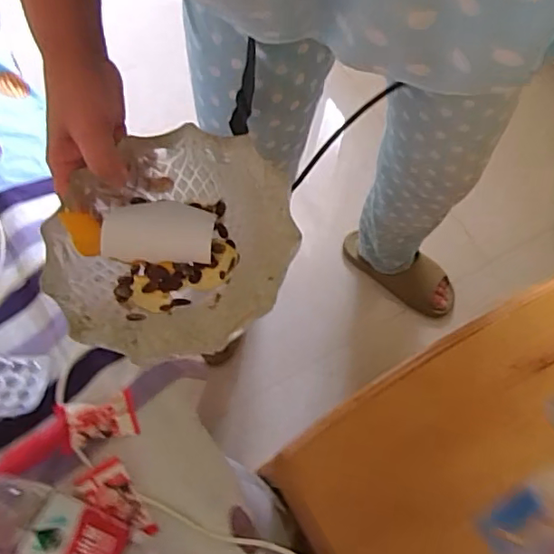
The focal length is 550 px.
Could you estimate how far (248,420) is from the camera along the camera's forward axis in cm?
95.5

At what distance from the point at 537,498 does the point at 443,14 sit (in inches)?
9.98

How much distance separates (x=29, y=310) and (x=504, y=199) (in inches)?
40.63

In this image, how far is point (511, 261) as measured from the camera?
1.176 meters

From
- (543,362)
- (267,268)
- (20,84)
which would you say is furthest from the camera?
(20,84)

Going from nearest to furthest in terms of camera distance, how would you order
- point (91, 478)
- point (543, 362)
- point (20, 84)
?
point (91, 478) → point (543, 362) → point (20, 84)

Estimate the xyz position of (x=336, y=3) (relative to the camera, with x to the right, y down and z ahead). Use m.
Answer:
(0.031, -0.145, 0.297)

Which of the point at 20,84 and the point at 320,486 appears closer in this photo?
the point at 320,486

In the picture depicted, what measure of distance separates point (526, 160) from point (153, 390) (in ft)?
3.470

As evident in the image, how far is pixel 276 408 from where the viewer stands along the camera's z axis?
0.985 meters

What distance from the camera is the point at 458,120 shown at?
1.926 ft

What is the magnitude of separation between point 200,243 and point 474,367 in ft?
1.065

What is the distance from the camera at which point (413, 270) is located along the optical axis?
3.495 ft

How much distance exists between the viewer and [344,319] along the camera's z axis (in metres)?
1.083

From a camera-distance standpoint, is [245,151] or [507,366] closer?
[245,151]

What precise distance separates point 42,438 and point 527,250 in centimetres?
106.1

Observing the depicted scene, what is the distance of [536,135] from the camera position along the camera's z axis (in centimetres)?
123.7

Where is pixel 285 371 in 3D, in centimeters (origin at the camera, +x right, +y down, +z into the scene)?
(1.6, 17.6, 102.2)

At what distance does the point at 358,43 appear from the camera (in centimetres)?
28.1

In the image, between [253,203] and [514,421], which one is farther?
[514,421]

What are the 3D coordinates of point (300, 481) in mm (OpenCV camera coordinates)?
(22, 189, 509)

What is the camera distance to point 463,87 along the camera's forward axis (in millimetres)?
271

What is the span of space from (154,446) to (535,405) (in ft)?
1.177
